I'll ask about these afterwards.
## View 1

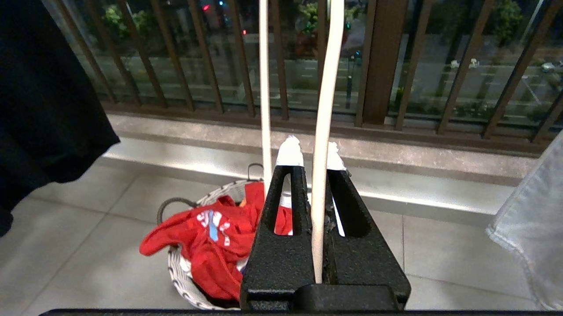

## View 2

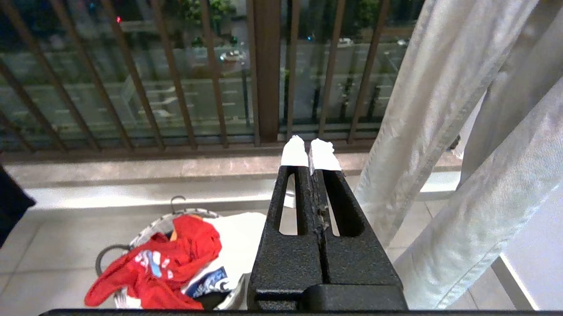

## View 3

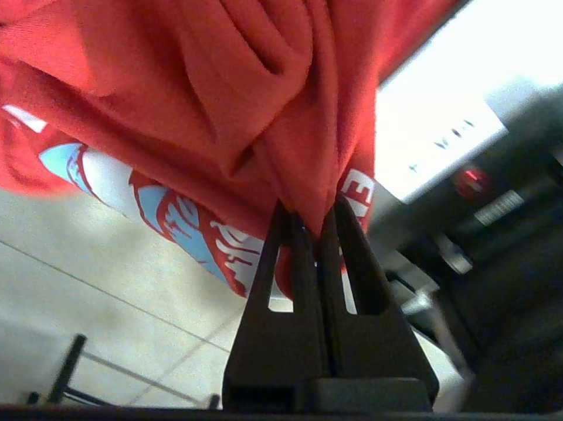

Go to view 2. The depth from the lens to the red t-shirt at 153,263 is 75.8 cm.
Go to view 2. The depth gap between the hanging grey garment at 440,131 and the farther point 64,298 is 59.6 cm.
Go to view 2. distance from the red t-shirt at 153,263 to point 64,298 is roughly 60.5 cm
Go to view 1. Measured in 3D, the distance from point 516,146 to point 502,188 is 13.2 cm.
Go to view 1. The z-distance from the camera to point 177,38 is 95.4 cm.
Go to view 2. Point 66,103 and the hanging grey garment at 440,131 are 112.1 cm apart.
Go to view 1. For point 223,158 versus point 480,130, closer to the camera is point 480,130.
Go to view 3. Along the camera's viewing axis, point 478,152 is 32.5 cm out.
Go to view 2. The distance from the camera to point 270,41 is 87.7 cm.
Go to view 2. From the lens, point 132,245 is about 88.0 cm away.
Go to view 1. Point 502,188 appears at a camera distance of 85.4 cm.
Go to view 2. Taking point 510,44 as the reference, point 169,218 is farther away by 58.7 cm.
